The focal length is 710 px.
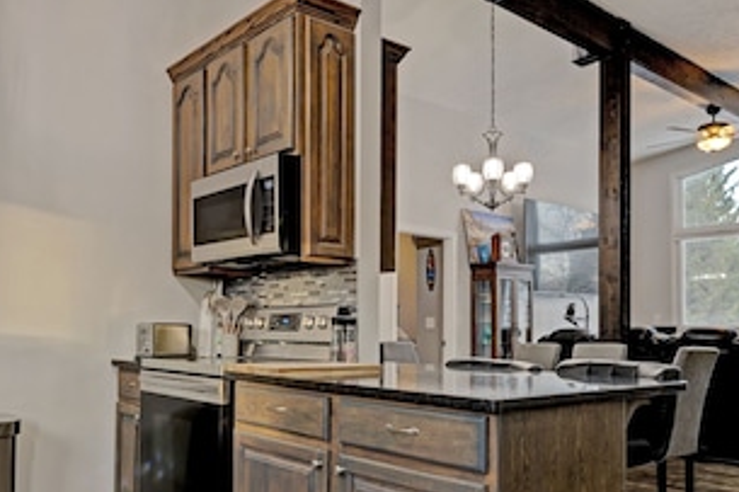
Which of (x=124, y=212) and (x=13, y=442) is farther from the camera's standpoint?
(x=124, y=212)

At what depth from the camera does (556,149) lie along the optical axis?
9600 mm

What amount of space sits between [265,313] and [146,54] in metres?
1.59

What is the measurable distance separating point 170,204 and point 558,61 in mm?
4472

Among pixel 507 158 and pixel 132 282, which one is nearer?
pixel 132 282

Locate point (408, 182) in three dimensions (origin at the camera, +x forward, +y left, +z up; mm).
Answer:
(7442, -377, 619)

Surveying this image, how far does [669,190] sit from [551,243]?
6.06 feet

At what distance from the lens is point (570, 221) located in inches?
387

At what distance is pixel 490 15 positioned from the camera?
241 inches

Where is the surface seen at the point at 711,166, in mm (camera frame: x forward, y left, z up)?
(9818, -4419, 995)

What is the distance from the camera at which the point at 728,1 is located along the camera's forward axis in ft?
18.0

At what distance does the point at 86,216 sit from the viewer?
3.68 metres

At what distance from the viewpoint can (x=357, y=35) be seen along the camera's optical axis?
3.41 meters

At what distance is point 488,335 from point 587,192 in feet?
10.8

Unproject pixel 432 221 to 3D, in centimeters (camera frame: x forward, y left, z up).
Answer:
(764, -64, 23)

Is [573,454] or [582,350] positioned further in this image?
[582,350]

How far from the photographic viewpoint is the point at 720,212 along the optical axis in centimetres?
967

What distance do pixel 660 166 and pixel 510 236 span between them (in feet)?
10.1

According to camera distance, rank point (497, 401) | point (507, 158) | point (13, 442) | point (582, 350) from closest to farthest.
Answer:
point (497, 401) < point (13, 442) < point (582, 350) < point (507, 158)

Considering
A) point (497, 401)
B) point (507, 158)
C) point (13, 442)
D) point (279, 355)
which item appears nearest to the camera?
point (497, 401)

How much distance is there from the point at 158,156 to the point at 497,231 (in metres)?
5.01

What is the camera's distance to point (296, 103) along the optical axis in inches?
126

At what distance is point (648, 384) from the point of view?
7.23 ft
